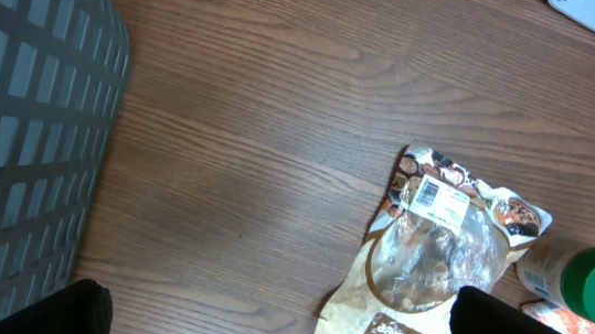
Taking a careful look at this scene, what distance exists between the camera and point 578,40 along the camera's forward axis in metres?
0.40

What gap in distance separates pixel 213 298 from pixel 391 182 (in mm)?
221

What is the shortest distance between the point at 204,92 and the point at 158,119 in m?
0.05

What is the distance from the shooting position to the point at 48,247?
10.41 inches

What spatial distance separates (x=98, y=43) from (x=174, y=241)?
198 mm

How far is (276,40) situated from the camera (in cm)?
36.4

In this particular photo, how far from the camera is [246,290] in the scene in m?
0.37

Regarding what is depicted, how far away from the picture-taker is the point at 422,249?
355mm

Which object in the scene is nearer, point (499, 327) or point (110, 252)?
point (499, 327)

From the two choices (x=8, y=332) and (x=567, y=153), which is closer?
(x=8, y=332)

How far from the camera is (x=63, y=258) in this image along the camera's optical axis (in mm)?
305

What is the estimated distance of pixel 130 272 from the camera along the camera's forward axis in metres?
0.36

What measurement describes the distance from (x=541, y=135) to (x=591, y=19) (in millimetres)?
122

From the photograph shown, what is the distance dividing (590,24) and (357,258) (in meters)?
0.34

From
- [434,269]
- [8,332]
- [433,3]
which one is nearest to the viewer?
[8,332]

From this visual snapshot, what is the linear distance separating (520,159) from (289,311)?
0.964 feet

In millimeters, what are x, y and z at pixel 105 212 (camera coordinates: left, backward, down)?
(196, -352, 46)

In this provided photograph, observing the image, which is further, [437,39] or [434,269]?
[437,39]

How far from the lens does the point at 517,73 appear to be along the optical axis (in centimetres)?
39.0

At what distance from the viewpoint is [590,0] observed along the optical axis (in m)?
0.36

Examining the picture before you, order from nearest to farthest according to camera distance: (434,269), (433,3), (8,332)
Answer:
1. (8,332)
2. (434,269)
3. (433,3)

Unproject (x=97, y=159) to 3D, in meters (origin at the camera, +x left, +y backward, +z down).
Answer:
(0.186, -0.323, -0.007)

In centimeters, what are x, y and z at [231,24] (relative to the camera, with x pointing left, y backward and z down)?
(6.7, -35.9, -14.3)
